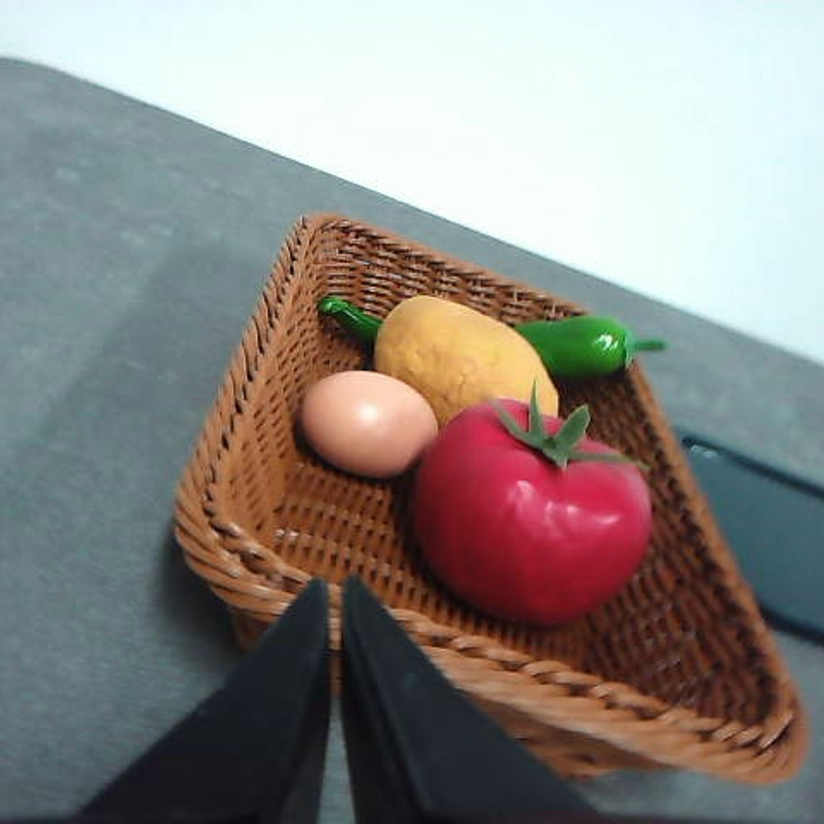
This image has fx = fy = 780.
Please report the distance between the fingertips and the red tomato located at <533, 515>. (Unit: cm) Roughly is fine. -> 15 centimetres.
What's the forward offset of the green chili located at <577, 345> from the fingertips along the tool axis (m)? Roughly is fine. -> 0.28 metres.
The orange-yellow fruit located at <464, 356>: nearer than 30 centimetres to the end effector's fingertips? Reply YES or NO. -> YES.
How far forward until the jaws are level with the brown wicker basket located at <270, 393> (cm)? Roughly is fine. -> 17 centimetres.
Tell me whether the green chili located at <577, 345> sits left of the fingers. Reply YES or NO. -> NO.
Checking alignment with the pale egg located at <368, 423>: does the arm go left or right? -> Right.
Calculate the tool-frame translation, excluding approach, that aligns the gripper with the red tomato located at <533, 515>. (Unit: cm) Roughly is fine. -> Right: 6 centimetres and down: 5 centimetres.
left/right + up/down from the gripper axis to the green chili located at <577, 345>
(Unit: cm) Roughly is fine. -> Right: 12 centimetres and down: 4 centimetres.
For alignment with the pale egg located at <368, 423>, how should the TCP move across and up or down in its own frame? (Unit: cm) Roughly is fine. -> Right: 1 centimetre and down: 4 centimetres.
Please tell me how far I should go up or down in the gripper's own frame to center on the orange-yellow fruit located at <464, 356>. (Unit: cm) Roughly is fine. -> Down: 3 centimetres.
